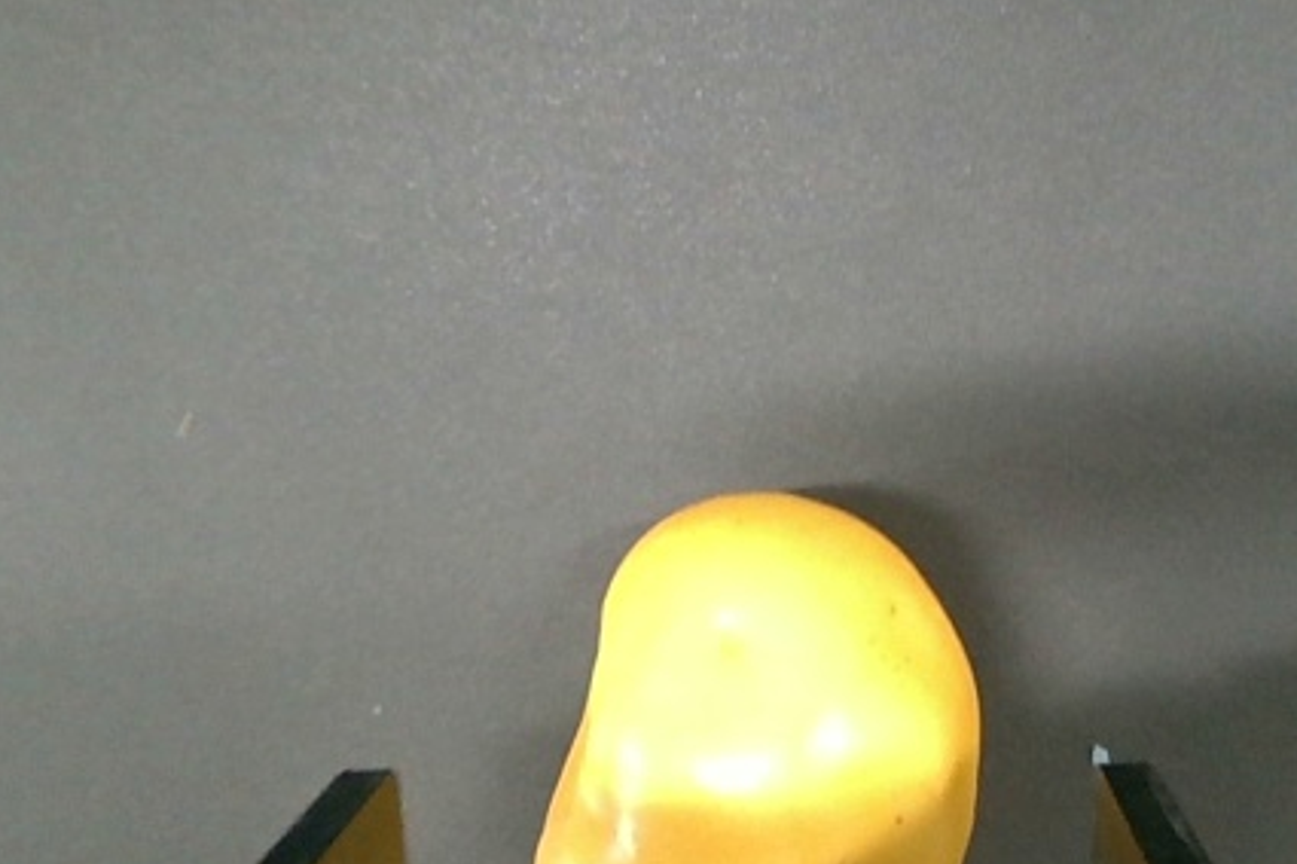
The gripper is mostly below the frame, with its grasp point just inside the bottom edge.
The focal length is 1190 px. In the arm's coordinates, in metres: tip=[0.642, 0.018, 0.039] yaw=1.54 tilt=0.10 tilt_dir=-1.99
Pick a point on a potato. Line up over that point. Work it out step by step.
Potato: pixel (761, 831)
Where the gripper would land: (753, 845)
Error right in the picture ~ 0.004 m
Error up in the picture ~ 0.008 m
Picture right, in the arm's axes = (cos(yaw), sin(yaw)) = (cos(1.54), sin(1.54)) = (0.031, 1.000)
Picture up, in the arm's axes = (-sin(yaw), cos(yaw)) = (-1.000, 0.031)
Move = error right * picture right + error up * picture up = 0.004 * (0.031, 1.000) + 0.008 * (-1.000, 0.031) = (-0.008, 0.004) m
New position = tip + move = (0.642, 0.018) + (-0.008, 0.004) = (0.634, 0.022) m
Length of the move = sqrt((-0.008)**2 + 0.004**2) = 0.009 m
Lined up already (within 0.02 m)? 0.009 < 0.02, so yes
